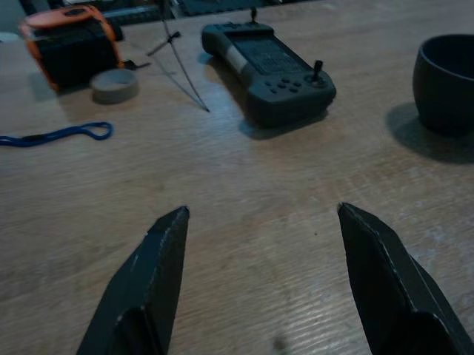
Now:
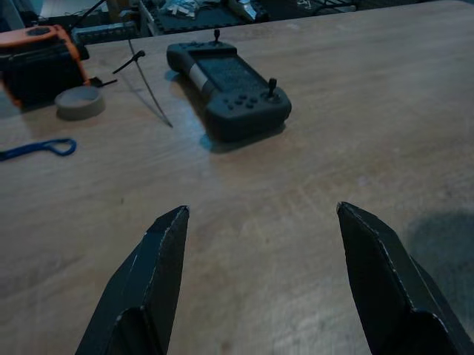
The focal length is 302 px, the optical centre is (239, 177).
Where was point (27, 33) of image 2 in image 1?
[63, 14]
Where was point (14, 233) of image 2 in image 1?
[57, 217]
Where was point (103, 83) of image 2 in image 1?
[137, 65]
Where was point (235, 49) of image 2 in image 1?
[272, 30]
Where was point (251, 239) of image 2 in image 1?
[298, 231]
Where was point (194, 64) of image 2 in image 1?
[231, 46]
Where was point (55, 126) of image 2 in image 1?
[91, 110]
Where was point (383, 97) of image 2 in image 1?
hidden
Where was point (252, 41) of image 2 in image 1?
[287, 22]
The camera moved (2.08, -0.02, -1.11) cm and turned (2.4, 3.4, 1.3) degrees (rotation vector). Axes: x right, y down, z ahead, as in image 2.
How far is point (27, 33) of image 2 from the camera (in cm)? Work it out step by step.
Match in image 1: (63, 14)
Lens distortion: small
Corrected for the turn = (63, 14) rotated by (-2.4, -3.4, -1.3) degrees = (39, 29)
Disparity in x = 39 − 27 = 12 px
Pixels from centre = 39 − 239 = -200 px
Depth = (focal length × move right − pixels from centre × move ahead) ÷ disparity = (302 × 2.08 − (-200) × (-1.11)) ÷ 12 = (628.16 − 222) ÷ 12 = 406.16 ÷ 12 = 33.8 cm
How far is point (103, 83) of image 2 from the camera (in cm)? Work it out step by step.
Match in image 1: (137, 65)
Lens distortion: small
Corrected for the turn = (137, 65) rotated by (-2.4, -3.4, -1.3) degrees = (116, 79)
Disparity in x = 116 − 103 = 13 px
Pixels from centre = 116 − 239 = -123 px
Depth = (focal length × move right − pixels from centre × move ahead) ÷ disparity = (302 × 2.08 − (-123) × (-1.11)) ÷ 13 = (628.16 − 136.53) ÷ 13 = 491.63 ÷ 13 = 37.8 cm
